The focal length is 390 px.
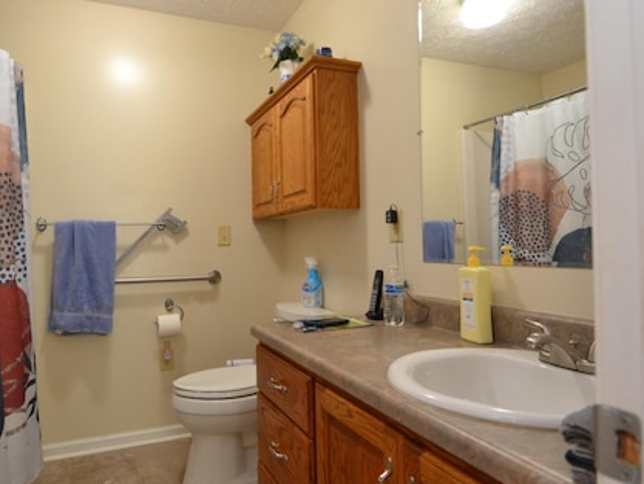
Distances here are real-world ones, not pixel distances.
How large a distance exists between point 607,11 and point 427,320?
1.14 m

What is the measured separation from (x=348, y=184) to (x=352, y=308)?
56 centimetres

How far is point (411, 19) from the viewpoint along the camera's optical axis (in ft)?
4.85

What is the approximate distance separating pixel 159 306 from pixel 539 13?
82.8 inches

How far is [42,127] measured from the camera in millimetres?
1925

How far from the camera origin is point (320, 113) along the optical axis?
1687mm

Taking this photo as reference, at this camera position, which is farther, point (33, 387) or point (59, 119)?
point (59, 119)

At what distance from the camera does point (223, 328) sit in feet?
7.71

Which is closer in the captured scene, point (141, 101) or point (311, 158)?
point (311, 158)

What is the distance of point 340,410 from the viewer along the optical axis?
2.98 ft

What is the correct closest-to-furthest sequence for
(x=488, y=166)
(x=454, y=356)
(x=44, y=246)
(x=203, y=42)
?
1. (x=454, y=356)
2. (x=488, y=166)
3. (x=44, y=246)
4. (x=203, y=42)

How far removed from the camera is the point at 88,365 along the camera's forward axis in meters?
2.01

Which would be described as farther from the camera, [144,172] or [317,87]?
[144,172]

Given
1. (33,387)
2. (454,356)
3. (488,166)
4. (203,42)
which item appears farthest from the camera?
(203,42)

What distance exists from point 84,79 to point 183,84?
545mm

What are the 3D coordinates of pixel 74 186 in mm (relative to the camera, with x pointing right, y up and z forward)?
(-1365, 307, 1986)

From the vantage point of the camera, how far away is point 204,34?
2337mm

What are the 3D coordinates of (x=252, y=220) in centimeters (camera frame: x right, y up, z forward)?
(-46, 14, 246)

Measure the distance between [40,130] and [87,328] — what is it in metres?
1.09

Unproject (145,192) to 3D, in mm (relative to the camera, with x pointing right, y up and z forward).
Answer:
(-1038, 289, 2168)

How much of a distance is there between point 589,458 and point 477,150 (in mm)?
953

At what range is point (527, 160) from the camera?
114 centimetres

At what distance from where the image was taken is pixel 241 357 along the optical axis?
2395 mm
